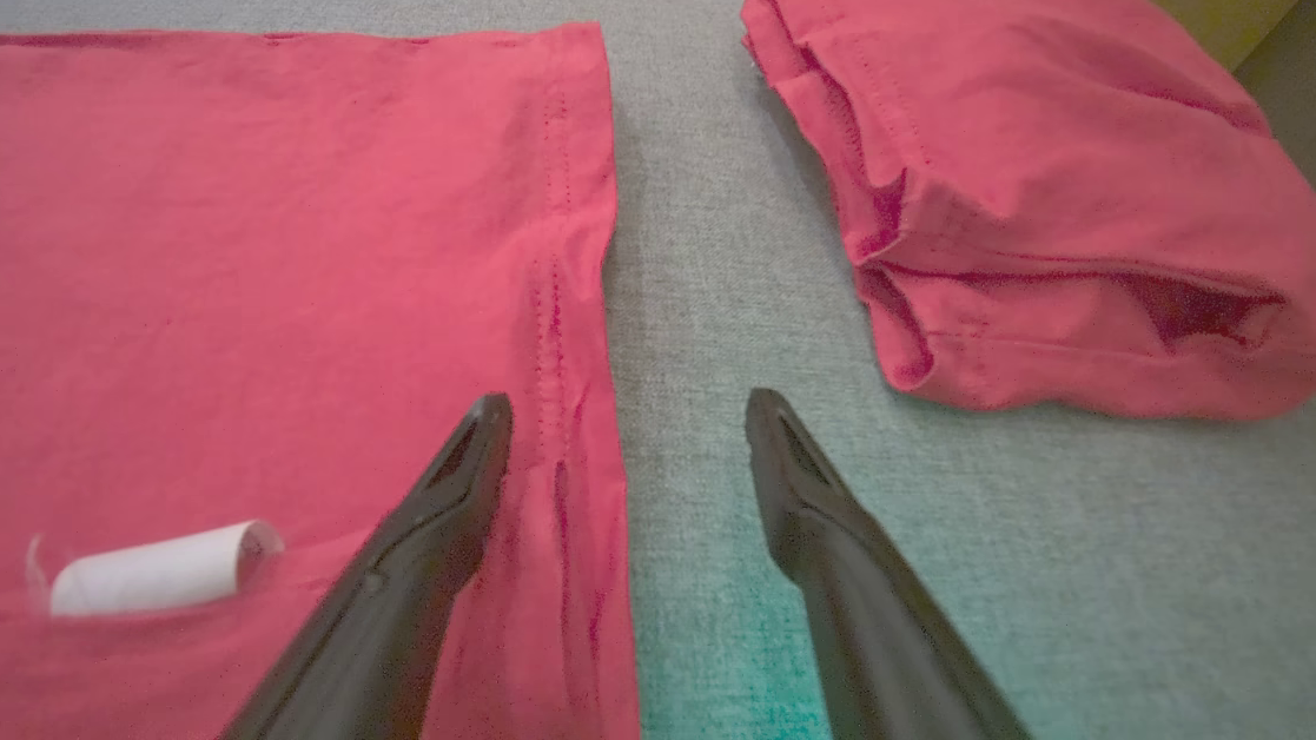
Set the gripper width for the white tag @ (158, 574): how wide is it? Round it.
about 1 cm
